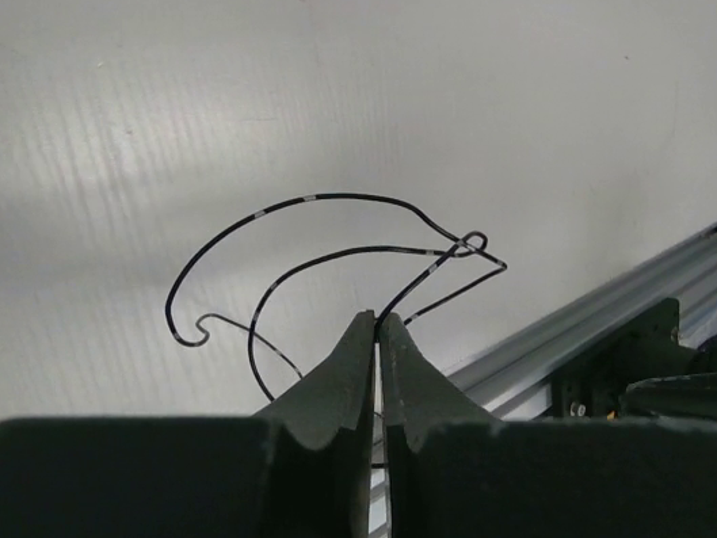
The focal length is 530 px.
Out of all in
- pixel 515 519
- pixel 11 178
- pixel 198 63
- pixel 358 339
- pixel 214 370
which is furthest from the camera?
pixel 214 370

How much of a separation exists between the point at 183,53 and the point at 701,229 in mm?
540

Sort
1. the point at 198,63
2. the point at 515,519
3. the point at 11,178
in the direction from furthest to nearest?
1. the point at 198,63
2. the point at 11,178
3. the point at 515,519

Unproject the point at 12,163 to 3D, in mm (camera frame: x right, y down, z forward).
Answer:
(-124, -38, 195)

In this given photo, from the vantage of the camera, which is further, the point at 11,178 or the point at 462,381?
the point at 462,381

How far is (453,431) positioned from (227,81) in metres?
0.229

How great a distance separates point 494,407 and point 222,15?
0.302 m

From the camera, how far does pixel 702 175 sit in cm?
52.2

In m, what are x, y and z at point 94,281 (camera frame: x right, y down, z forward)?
(-0.106, 0.005, 0.217)

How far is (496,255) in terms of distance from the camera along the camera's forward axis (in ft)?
1.169

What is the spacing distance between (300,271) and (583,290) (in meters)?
0.265

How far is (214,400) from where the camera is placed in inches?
10.07

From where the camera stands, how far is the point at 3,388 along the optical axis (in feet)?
0.672

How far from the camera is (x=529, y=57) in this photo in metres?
0.343

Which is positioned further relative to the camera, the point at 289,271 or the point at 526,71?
the point at 526,71

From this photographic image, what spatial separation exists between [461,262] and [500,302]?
5.2cm

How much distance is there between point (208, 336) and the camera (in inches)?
9.79

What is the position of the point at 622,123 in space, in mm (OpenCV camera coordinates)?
(216, -119, 422)

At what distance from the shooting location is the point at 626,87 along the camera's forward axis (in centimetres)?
41.5

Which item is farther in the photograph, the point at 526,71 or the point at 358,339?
the point at 526,71

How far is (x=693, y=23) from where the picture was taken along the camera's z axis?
46.4 centimetres

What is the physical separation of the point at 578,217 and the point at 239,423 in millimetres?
415

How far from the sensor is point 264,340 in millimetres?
266
